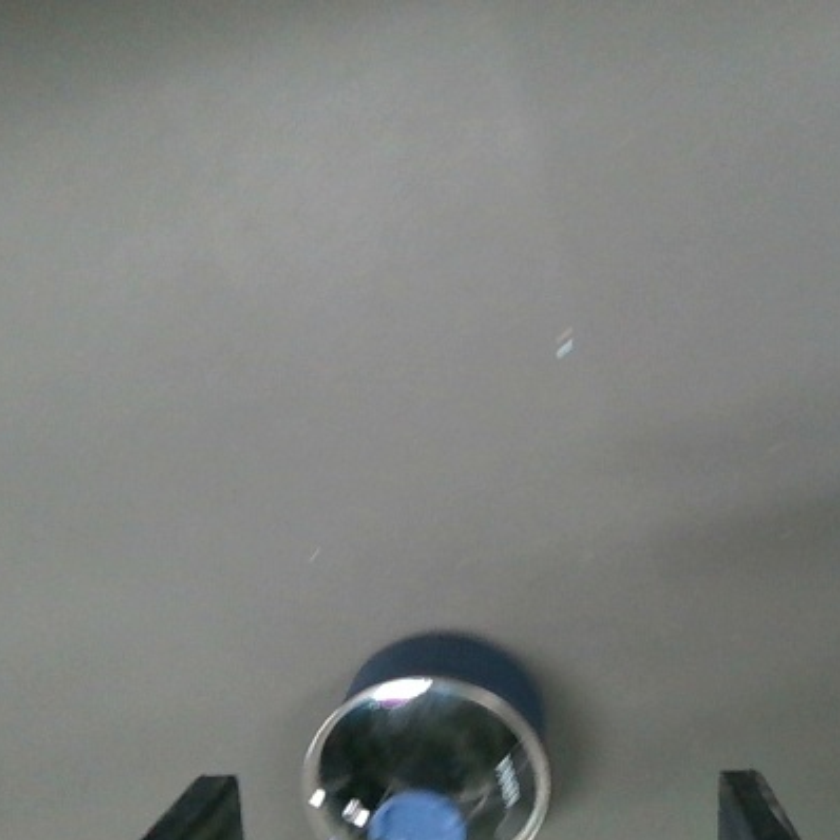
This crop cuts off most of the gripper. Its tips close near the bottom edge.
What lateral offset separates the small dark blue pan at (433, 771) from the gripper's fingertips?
6.0 cm to the left
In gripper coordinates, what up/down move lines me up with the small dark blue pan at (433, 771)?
15.0 cm down
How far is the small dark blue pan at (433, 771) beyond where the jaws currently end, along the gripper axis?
38.9 cm
